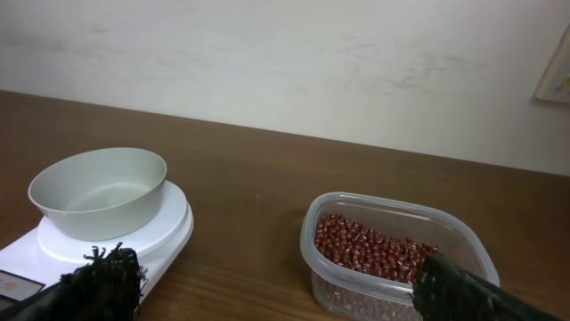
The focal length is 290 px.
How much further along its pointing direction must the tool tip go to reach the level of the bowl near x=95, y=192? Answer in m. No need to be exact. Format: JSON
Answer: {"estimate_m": 0.21}
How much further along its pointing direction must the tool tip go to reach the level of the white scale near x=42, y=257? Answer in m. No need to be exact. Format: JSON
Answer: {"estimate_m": 0.13}
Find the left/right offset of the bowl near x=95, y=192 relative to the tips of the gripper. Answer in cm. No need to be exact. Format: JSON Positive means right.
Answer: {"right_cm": -22}
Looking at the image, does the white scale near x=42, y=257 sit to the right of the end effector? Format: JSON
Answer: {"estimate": false}
